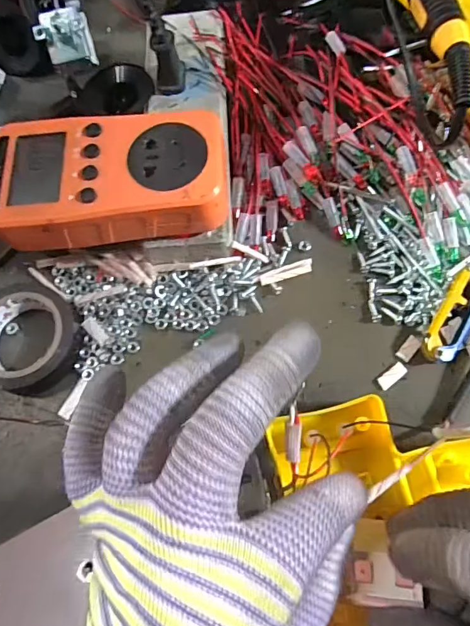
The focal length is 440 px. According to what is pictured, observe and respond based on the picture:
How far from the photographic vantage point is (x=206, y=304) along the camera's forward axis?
0.879 ft

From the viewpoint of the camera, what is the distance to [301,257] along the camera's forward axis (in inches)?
10.98

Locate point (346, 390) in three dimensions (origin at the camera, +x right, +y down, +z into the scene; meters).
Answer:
(0.063, 0.044, 0.252)

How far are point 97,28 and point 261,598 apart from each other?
1.309ft

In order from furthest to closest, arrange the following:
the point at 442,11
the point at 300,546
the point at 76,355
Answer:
the point at 76,355, the point at 442,11, the point at 300,546

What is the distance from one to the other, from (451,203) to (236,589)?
0.24 metres

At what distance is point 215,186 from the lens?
0.730 feet

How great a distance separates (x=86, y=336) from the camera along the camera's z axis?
26.8 centimetres

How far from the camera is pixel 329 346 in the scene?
0.26 meters

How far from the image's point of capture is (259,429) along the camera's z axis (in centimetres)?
13.8

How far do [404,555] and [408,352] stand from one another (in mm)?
119

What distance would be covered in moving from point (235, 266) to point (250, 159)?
0.232ft

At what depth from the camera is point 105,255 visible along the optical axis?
272 mm

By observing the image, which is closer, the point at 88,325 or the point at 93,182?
the point at 93,182

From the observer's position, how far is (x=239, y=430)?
13.5 centimetres

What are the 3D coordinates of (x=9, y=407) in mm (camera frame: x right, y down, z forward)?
(-132, 55, 260)

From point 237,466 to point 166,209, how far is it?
138 millimetres

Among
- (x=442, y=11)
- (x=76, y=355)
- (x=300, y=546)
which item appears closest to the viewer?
(x=300, y=546)

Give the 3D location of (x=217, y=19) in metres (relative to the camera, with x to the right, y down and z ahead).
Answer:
(-0.012, -0.204, 0.304)

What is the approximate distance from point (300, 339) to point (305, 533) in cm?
6.1

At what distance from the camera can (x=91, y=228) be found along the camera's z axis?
0.768ft

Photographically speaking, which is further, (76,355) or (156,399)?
(76,355)

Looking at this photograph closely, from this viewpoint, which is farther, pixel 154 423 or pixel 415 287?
pixel 415 287
